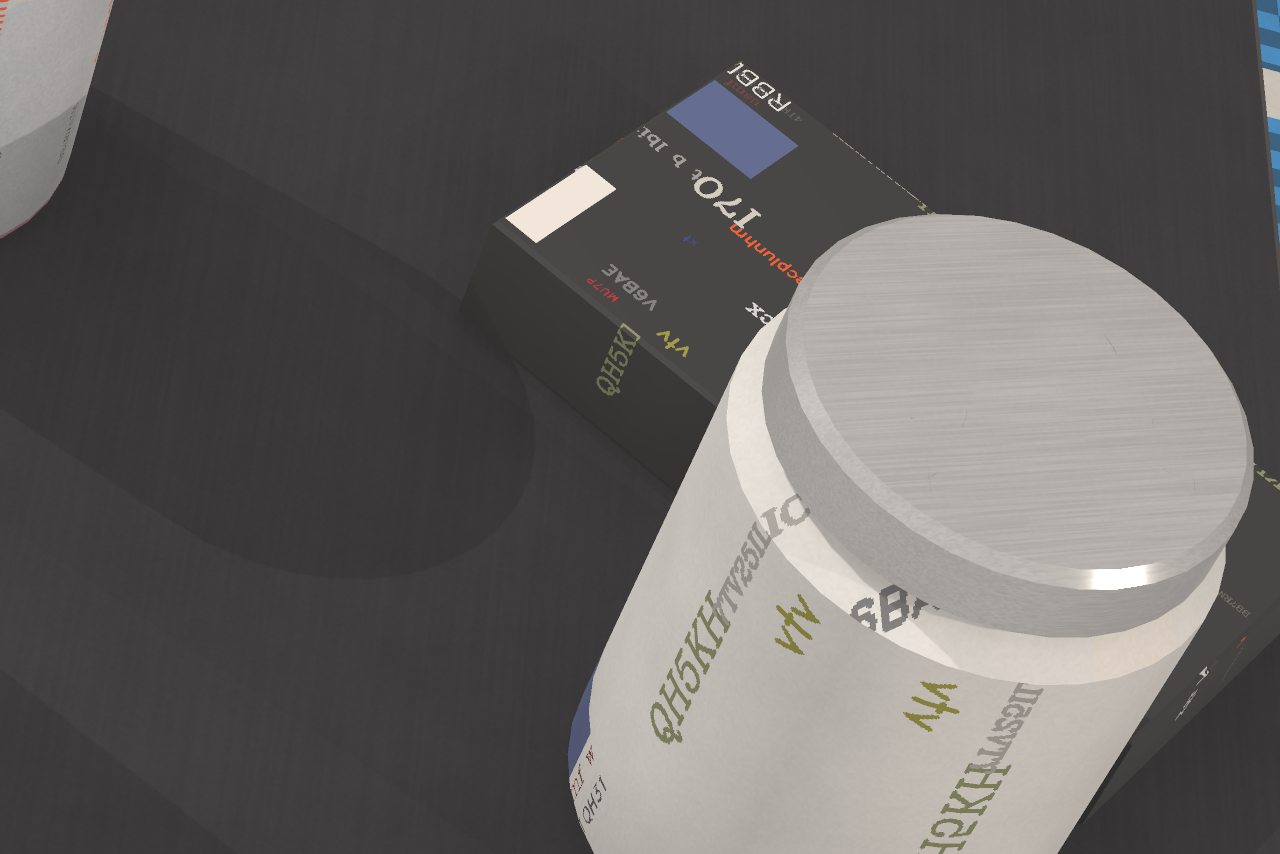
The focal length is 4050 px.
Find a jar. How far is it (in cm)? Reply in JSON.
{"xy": [919, 559], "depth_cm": 57.2}
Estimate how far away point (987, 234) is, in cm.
61.4
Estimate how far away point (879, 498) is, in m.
0.57
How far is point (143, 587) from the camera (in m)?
0.66
